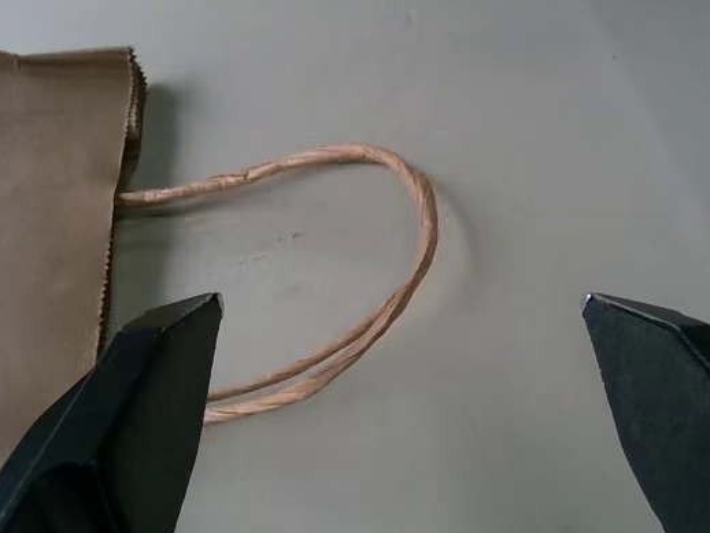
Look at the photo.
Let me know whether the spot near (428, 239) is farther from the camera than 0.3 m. No.
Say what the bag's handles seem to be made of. They seem to be made of twisted paper cord.
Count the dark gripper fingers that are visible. There are two dark gripper fingers.
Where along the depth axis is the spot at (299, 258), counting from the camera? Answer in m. 0.158 m.
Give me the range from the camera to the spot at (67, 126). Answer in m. 0.187 m.
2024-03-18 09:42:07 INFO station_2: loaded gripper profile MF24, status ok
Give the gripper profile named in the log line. MF24
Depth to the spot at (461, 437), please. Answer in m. 0.121 m.
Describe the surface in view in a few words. A plain, smooth grey surface.
